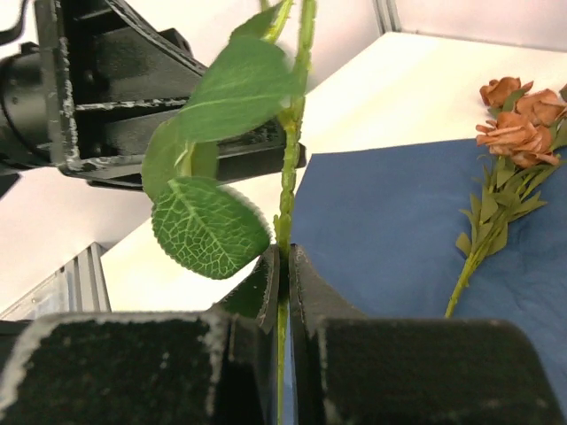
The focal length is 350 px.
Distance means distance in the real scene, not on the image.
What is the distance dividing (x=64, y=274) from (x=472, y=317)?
64.8 cm

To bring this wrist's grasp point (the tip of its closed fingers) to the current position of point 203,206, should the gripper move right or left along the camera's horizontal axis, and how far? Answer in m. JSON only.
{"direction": "left", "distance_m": 0.026}

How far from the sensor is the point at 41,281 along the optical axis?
62.7 cm

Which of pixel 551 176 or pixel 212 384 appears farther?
pixel 551 176

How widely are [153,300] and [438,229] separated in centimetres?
38.0

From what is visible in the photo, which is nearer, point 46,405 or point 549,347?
point 46,405

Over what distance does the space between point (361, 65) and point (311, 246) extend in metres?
0.411

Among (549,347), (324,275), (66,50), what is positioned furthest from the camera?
(324,275)

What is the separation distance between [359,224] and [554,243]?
0.189 m

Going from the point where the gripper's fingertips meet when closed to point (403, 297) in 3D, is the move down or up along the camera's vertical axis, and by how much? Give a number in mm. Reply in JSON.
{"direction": "down", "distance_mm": 63}

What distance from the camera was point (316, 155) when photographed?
536 millimetres

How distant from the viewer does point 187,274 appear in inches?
19.12

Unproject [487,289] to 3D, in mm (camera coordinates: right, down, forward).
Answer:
(181, 67, 311)

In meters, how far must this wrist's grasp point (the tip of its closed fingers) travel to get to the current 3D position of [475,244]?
0.247

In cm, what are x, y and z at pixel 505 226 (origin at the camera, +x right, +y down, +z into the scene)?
(20.2, 1.0, 31.9)

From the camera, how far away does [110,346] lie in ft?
0.107

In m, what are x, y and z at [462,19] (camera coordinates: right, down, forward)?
(0.294, -0.329, 0.577)

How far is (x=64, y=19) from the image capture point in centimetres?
13.7

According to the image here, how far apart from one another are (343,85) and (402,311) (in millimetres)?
453

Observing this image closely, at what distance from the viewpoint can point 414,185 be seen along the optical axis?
16.56 inches

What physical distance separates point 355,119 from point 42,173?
50.7 cm

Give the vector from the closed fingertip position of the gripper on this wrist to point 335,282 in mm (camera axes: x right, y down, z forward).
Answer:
(53, 57, 230)

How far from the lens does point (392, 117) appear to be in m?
0.521

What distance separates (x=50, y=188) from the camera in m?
0.559

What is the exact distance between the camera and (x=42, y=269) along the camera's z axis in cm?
61.9

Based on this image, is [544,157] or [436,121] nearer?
[544,157]

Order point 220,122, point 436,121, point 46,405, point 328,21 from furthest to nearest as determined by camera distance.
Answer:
point 328,21 > point 436,121 > point 220,122 > point 46,405
